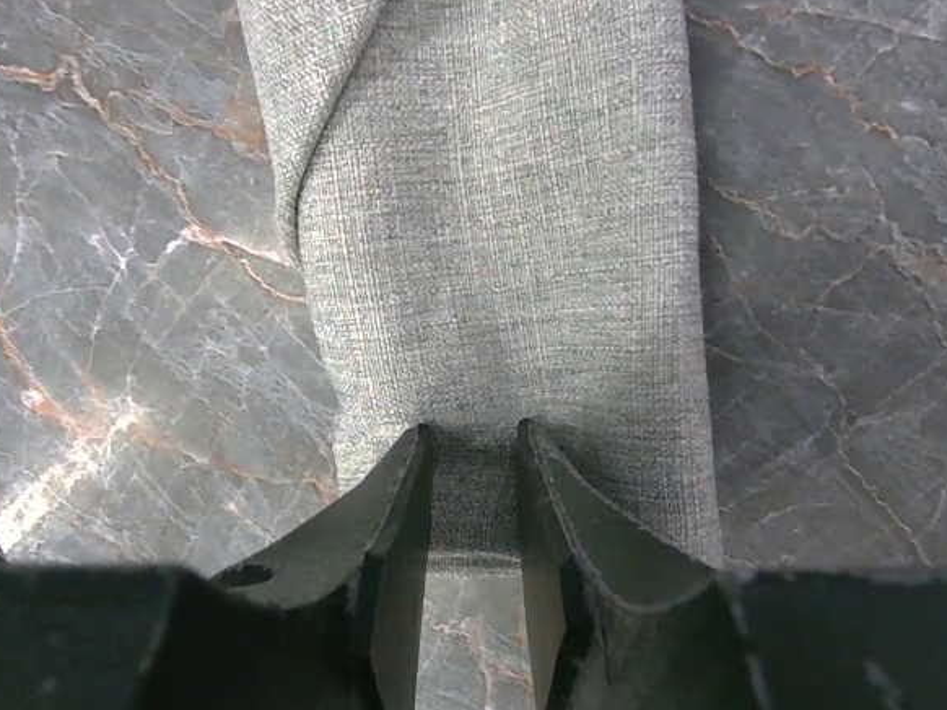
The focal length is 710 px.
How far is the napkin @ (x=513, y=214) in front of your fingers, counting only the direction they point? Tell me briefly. The napkin @ (x=513, y=214): 3.4 centimeters.
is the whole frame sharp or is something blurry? The weave and the veins behind it are fairly clear, but the dark parts along the bottom edge are blurry.
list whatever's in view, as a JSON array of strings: ["grey woven cloth", "grey marble-patterned surface", "dark gripper fingers"]
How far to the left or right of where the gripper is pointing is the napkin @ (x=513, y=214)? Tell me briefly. Looks like 0.8 centimeters to the right.
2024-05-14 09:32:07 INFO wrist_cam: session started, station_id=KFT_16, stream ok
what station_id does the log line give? The station_id is KFT_16.
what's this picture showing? Two dark gripper fingers are over the near end of a folded grey woven cloth lying on a grey marble-patterned surface with white and rusty veins.
